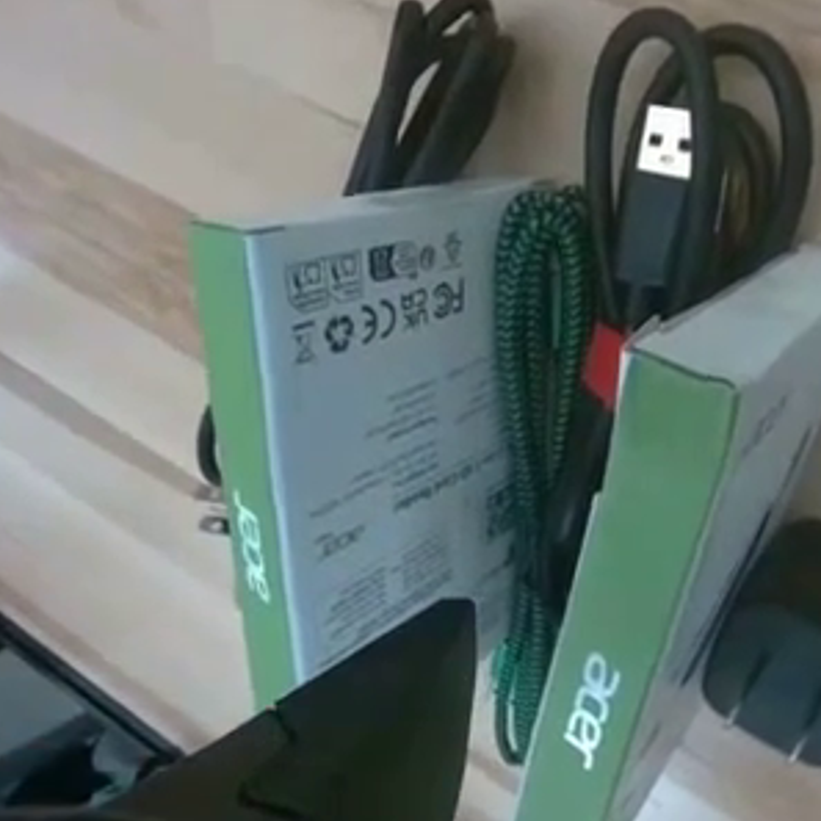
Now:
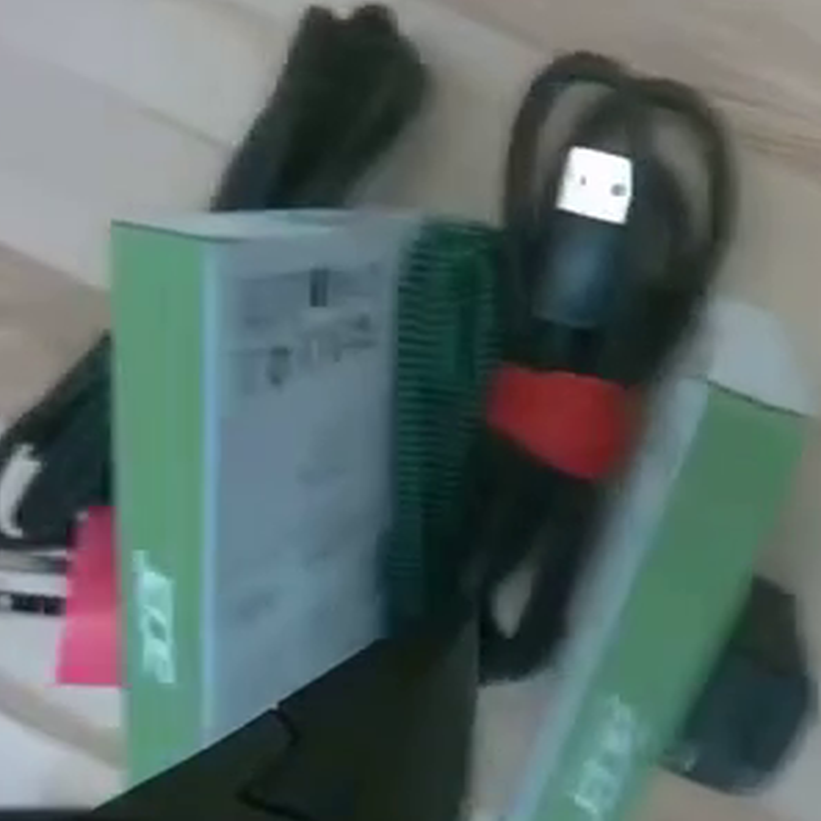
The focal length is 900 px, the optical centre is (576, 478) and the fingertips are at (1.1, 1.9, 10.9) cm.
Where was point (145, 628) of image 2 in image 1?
[246, 554]
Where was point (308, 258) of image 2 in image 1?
[367, 238]
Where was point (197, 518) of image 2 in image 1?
[267, 466]
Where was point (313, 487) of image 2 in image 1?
[401, 437]
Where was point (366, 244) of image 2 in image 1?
[447, 218]
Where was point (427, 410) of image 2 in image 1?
[522, 368]
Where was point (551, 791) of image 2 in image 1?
[545, 736]
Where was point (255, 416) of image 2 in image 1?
[319, 379]
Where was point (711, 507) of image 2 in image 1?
[654, 471]
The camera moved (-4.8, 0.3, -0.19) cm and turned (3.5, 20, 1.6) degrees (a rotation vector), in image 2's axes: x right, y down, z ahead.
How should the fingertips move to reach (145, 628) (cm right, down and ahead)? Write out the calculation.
Same point in image 1: (246, 554)
Lens distortion: small
With the camera's turn undone = (246, 554) rotated by (-3.5, -20, -1.6) degrees = (-184, 651)
Shift in x = -184 - 145 = -329 px
Pixels from centre = -184 - 576 = -760 px
Depth = (focal length * move right - pixels from centre * move ahead) / shift = (900 * (-4.8) - (-760) * (-0.19)) / (-329) = (-4320 - 144.4) / (-329) = -4464.4 / (-329) = 13.6 cm
Right of the camera = (x - centre x) * depth / focal length = (145 - 576) * 13.6 / 900 = -6.5 cm
Down from the camera = (y - centre y) * depth / focal length = (628 - 478) * 13.6 / 900 = 2.3 cm
Offset = (right, down, depth) - fingertips = (-6.5, 2.3, 13.6) - (1.1, 1.9, 10.9) = (-7.6, 0.4, 2.7) cm
Between the fingers? no
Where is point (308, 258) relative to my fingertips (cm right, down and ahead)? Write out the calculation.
Same point in image 1: (367, 238)
Lens distortion: small
With the camera's turn undone = (367, 238) rotated by (-3.5, -20, -1.6) degrees = (-11, 274)
Shift in x = -11 - 308 = -319 px
Pixels from centre = -11 - 576 = -587 px
Depth = (focal length * move right - pixels from centre * move ahead) / shift = (900 * (-4.8) - (-587) * (-0.19)) / (-319) = (-4320 - 111.53) / (-319) = -4431.53 / (-319) = 13.9 cm
Right of the camera = (x - centre x) * depth / focal length = (308 - 576) * 13.9 / 900 = -4.1 cm
Down from the camera = (y - centre y) * depth / focal length = (258 - 478) * 13.9 / 900 = -3.4 cm
Offset = (right, down, depth) - fingertips = (-4.1, -3.4, 13.9) - (1.1, 1.9, 10.9) = (-5.2, -5.3, 3.0) cm
Between the fingers? no
